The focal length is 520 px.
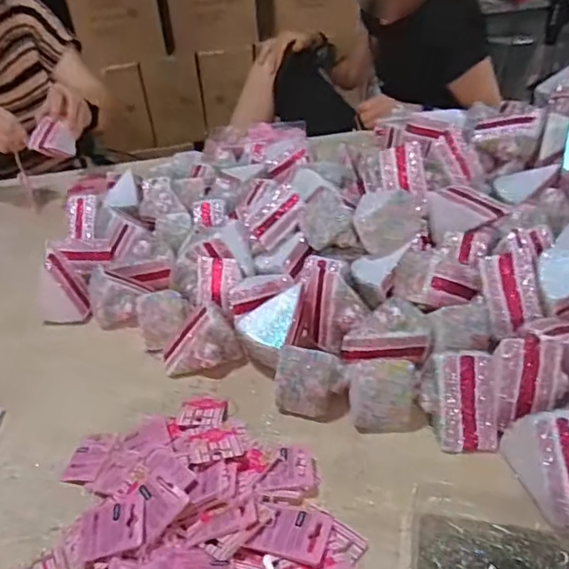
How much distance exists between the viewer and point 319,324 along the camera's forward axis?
598mm

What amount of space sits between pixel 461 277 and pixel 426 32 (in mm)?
1040

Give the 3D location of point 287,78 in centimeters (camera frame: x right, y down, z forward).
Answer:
(-0.1, -56.8, 165.3)

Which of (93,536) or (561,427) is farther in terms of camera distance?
(561,427)

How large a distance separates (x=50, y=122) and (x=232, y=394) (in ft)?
2.402

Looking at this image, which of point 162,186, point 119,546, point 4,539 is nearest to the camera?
point 119,546

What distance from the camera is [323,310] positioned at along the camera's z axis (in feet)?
1.937

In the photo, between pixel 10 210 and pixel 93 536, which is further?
pixel 10 210

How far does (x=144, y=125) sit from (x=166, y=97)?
0.523ft

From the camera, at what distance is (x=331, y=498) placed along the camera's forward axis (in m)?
0.437

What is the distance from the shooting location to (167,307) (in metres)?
0.623

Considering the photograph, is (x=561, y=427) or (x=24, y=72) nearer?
(x=561, y=427)

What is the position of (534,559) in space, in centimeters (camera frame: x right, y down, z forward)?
(18.6, 20.7, 37.4)

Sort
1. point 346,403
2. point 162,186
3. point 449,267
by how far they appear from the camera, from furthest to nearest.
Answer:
point 162,186 → point 449,267 → point 346,403

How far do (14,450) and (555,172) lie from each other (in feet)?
2.698

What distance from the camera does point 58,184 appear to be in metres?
1.147

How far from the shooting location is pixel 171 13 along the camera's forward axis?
2.520 meters

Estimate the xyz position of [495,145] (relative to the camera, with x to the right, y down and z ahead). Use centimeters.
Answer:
(33.2, -20.8, 92.4)

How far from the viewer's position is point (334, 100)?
1.675m

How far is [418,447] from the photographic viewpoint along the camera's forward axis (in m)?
0.488

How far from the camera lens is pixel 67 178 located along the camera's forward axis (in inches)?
46.64

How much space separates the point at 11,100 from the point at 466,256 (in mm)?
1158

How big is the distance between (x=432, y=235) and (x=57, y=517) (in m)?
0.567
